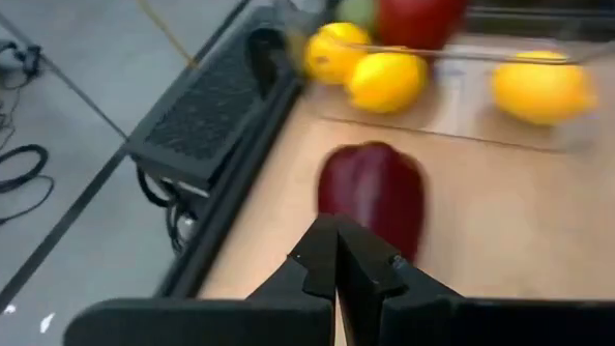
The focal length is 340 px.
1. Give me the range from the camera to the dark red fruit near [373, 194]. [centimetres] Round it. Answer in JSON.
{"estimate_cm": 19}
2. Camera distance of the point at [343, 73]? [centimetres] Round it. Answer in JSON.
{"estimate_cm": 29}
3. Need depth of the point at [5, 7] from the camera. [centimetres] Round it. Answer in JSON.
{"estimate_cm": 265}
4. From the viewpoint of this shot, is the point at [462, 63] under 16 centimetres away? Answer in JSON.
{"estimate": false}
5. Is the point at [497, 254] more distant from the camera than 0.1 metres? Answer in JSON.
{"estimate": true}
